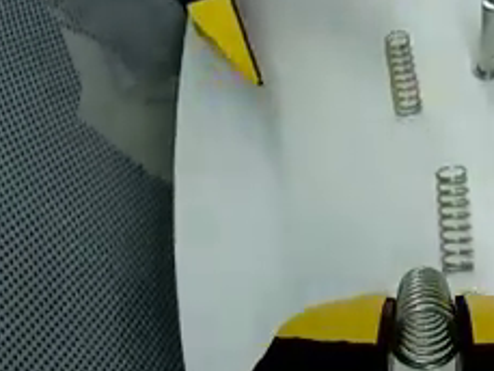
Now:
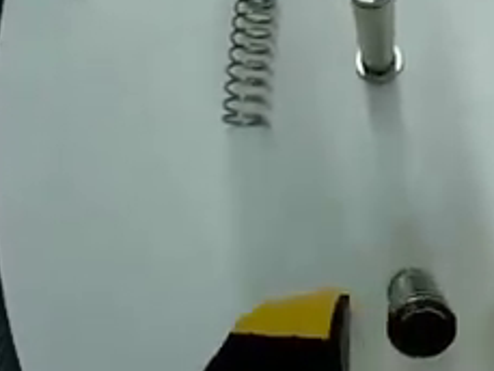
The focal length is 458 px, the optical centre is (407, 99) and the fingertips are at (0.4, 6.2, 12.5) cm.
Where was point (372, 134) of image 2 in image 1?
out of view
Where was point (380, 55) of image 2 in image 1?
out of view
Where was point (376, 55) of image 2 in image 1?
out of view
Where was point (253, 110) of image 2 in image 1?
[465, 261]
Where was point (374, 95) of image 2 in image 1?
out of view
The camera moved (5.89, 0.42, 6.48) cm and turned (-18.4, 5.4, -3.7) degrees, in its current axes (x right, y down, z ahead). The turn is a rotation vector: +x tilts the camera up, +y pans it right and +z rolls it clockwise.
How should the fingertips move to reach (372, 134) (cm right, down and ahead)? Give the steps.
Match in image 1: out of view, so can't triangulate
Depth ≈ 15.9 cm
Right of the camera = (x - centre x) * depth / focal length = (372 - 407) * 15.9 / 458 = -1.2 cm
Down from the camera = (y - centre y) * depth / focal length = (134 - 99) * 15.9 / 458 = 1.2 cm
From the fingertips = (right, down, depth) - fingertips = (-1.2, 1.2, 15.9) - (0.4, 6.2, 12.5) = (-1.6, -5.0, 3.4) cm
Between the fingers? no
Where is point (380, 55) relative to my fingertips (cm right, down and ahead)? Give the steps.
Match in image 1: out of view, so can't triangulate
Depth ≈ 14.4 cm
Right of the camera = (x - centre x) * depth / focal length = (380 - 407) * 14.4 / 458 = -0.8 cm
Down from the camera = (y - centre y) * depth / focal length = (55 - 99) * 14.4 / 458 = -1.4 cm
From the fingertips = (right, down, depth) - fingertips = (-0.8, -1.4, 14.4) - (0.4, 6.2, 12.5) = (-1.2, -7.6, 1.9) cm
Between the fingers? no
